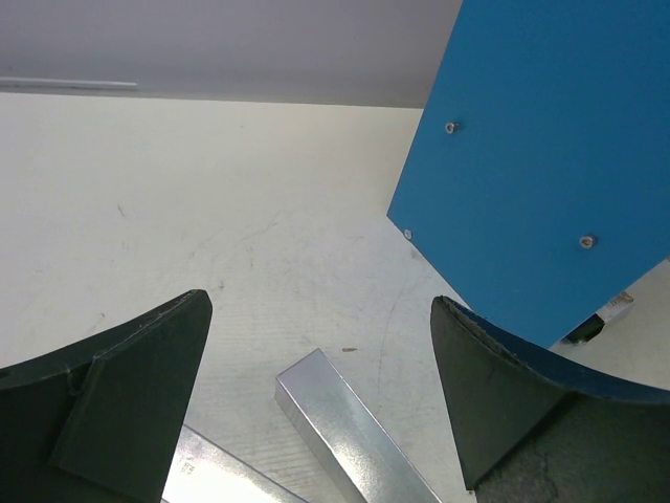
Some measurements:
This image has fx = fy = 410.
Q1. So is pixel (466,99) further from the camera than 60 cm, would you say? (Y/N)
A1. N

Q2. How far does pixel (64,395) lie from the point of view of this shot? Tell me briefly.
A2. Pixel (64,395) has a depth from the camera of 7 cm.

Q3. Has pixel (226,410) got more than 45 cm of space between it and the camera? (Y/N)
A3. N

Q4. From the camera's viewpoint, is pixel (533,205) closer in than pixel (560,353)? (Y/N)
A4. Y

